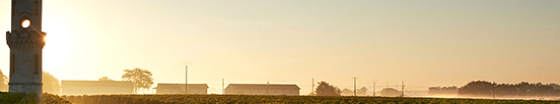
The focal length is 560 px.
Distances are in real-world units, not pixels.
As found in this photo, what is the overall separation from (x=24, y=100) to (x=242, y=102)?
42.0ft

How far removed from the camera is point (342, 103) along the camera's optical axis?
29.9 metres

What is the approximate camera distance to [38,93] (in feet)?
178

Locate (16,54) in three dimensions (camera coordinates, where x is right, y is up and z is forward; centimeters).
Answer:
(-2597, -19, 5306)

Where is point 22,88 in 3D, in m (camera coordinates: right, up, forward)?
(-25.31, -3.59, 52.96)

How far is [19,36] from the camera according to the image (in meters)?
53.1

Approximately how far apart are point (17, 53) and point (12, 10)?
466cm

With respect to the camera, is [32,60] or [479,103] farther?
[32,60]

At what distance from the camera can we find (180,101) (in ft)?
114

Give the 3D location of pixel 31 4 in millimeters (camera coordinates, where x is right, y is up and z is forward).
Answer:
(-25112, 4838, 54655)

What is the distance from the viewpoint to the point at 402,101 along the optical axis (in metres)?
38.4

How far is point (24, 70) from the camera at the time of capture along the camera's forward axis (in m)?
53.1

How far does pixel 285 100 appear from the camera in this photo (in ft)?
123

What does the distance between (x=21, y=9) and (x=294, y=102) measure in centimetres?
3478

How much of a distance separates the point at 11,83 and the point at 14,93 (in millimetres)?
7010

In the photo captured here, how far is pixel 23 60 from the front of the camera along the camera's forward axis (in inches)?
2097

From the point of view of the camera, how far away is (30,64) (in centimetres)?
5358

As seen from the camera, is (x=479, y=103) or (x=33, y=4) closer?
(x=479, y=103)

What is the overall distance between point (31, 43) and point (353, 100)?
32.2m

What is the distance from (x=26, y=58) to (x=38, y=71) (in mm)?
1741
